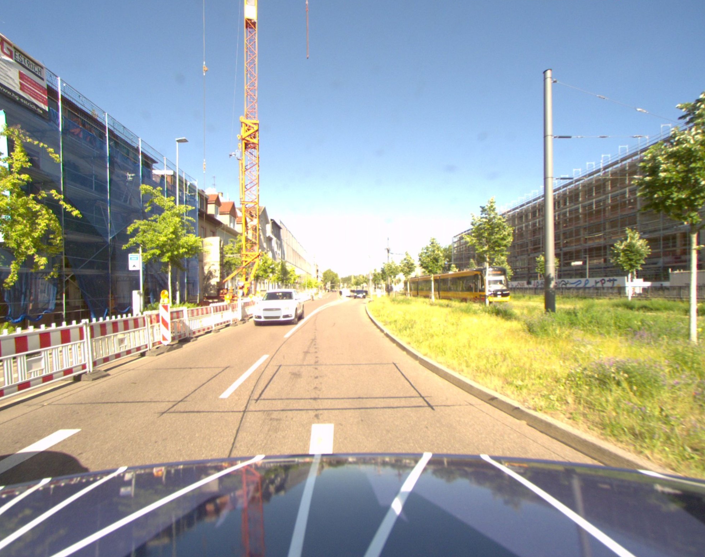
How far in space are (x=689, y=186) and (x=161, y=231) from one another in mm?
17406

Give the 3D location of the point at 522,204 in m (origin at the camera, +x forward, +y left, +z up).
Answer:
(79.03, -37.79, 16.66)

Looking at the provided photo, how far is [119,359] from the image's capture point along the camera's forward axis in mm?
6549

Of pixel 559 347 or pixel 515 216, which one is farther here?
pixel 515 216

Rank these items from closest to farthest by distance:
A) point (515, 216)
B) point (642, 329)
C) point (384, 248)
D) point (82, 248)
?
point (642, 329)
point (82, 248)
point (384, 248)
point (515, 216)

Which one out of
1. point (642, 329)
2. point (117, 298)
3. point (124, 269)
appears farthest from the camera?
point (124, 269)

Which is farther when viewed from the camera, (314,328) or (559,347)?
(314,328)

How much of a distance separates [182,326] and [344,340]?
5.15 meters

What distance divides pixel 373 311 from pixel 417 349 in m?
12.1

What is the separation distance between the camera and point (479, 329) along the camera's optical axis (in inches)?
378

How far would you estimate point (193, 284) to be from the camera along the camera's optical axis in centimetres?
2291

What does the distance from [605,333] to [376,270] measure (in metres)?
58.7

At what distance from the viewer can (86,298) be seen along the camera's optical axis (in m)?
12.4

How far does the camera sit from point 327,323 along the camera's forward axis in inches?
595

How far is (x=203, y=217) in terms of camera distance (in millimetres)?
28399

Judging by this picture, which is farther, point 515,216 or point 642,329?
point 515,216

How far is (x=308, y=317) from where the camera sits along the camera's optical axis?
18801mm

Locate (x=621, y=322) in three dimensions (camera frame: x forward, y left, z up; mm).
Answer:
(9791, -7312, -1250)

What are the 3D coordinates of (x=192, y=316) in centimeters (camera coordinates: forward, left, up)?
(1036, 545, -129)

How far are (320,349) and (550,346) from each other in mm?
5307

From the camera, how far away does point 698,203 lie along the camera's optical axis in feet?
25.0

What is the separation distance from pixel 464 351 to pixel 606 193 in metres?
63.6

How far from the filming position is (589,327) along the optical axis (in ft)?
33.0
